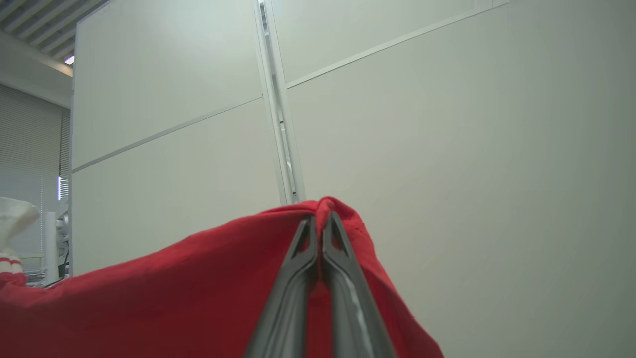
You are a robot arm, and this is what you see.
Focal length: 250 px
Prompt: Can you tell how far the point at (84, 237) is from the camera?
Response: 36.3 inches

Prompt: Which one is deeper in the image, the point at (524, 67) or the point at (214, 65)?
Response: the point at (214, 65)

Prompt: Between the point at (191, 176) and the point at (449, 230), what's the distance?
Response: 33.6 inches

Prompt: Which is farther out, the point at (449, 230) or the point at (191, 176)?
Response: the point at (191, 176)

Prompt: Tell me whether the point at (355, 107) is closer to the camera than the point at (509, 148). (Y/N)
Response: N

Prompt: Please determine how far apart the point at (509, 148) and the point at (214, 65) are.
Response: 39.2 inches

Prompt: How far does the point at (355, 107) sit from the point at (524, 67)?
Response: 16.3 inches

